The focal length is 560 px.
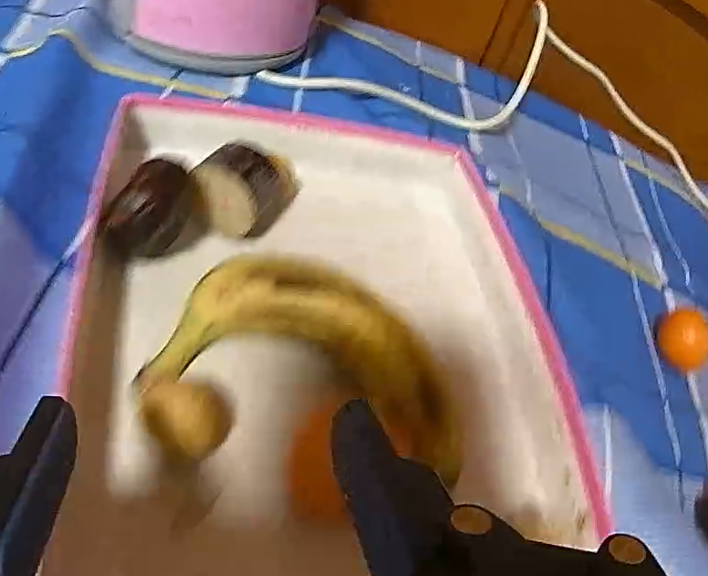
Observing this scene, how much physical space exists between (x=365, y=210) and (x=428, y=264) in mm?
43

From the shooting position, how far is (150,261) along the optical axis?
22.0 centimetres

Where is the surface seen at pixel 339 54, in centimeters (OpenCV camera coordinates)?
(-0.4, -17.5, 40.1)

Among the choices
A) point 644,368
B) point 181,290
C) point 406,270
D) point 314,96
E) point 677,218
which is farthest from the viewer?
point 677,218

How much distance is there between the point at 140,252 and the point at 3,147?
83mm

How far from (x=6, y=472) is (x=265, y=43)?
317 millimetres

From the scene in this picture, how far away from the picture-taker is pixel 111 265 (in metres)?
0.205

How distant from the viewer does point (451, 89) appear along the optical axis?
0.437 m

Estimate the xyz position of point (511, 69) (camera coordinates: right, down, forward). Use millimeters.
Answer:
(170, -212, 525)

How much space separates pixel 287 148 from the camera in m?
0.283

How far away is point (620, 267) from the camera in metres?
0.370

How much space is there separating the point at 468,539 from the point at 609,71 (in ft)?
1.830

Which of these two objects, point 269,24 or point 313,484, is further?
point 269,24

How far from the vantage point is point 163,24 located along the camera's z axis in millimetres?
303

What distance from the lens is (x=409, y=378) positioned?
7.73 inches

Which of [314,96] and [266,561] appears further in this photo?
[314,96]

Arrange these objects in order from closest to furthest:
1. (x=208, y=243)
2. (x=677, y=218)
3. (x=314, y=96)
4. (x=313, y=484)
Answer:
(x=313, y=484) < (x=208, y=243) < (x=314, y=96) < (x=677, y=218)

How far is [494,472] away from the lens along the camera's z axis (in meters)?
0.215

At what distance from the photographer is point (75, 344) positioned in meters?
0.157

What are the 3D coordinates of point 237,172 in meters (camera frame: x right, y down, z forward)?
(-0.047, -0.048, 0.224)

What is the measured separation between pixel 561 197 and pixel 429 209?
0.141 m

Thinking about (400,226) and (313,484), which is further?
(400,226)

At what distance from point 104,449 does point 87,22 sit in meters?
0.288
